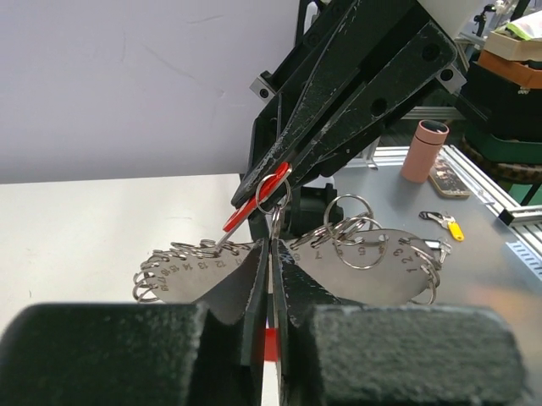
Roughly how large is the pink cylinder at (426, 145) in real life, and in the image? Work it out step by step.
Physical size: about 14.1 cm
Edge pixels: (413, 181), (436, 121)
Size in pixels = sqrt((436 - 413)^2 + (181 - 121)^2) = 64 px
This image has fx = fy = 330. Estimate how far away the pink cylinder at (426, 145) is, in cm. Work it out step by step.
Distance from the camera = focal length * physical size / size in pixels = 330 * 14.1 / 64 = 72.7 cm
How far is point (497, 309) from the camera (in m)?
0.54
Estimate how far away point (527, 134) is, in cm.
108.5
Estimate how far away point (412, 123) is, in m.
2.57
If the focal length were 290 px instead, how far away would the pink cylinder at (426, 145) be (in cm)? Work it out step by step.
Distance from the camera = focal length * physical size / size in pixels = 290 * 14.1 / 64 = 63.9 cm
